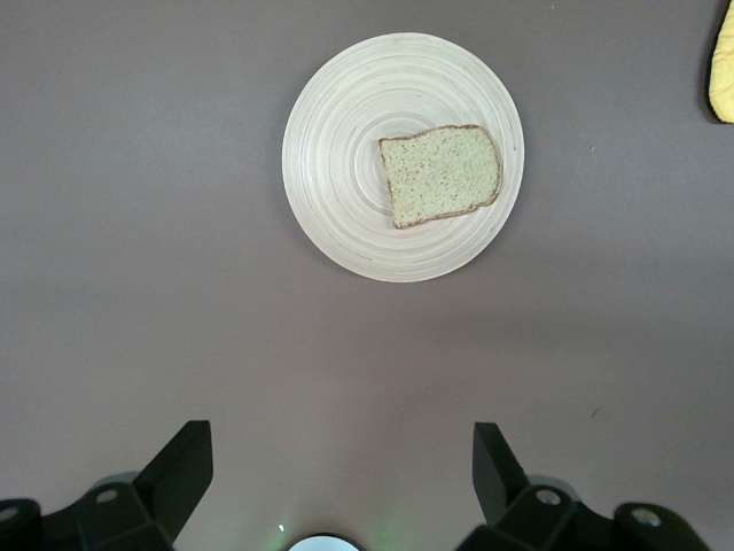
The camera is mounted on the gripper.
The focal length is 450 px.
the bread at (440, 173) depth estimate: 56.0 centimetres.
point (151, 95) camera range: 58.6 centimetres.
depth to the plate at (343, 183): 58.9 centimetres.
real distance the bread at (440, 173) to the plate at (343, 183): 12.8 centimetres.
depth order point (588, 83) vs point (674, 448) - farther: Point (674, 448).
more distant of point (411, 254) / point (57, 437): Point (57, 437).
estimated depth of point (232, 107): 58.8 centimetres.
